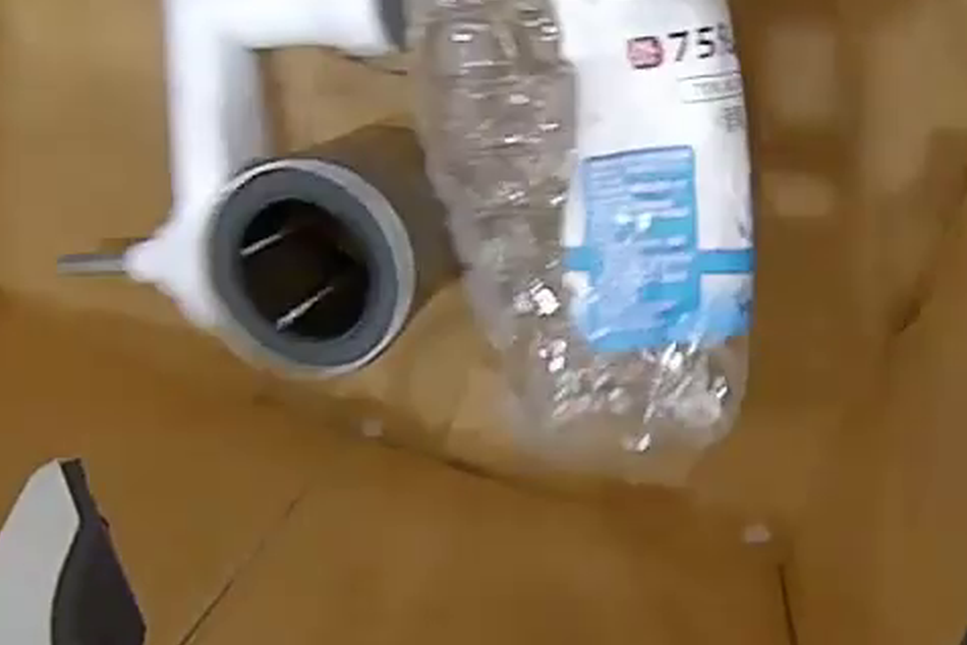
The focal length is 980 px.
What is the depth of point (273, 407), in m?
0.302
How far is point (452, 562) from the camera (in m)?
0.260
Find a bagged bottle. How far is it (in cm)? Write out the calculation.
Position in the image: (566, 5)
Opposite edges: (418, 73), (734, 43)
Apparent size = sqrt((734 - 418)^2 + (73 - 43)^2) = 317 px
Physical size ≈ 7.3 cm
Distance from the camera = focal length * physical size / apparent size = 980 * 7.3 / 317 = 22.6 cm
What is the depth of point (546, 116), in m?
0.219
